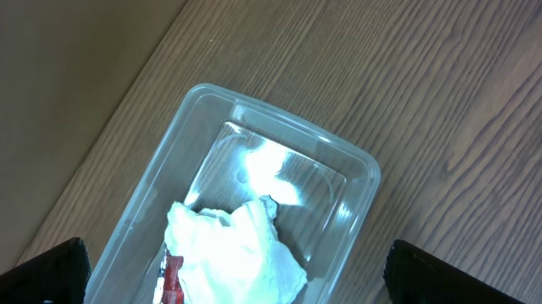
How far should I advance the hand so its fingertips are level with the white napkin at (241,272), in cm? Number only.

15.8

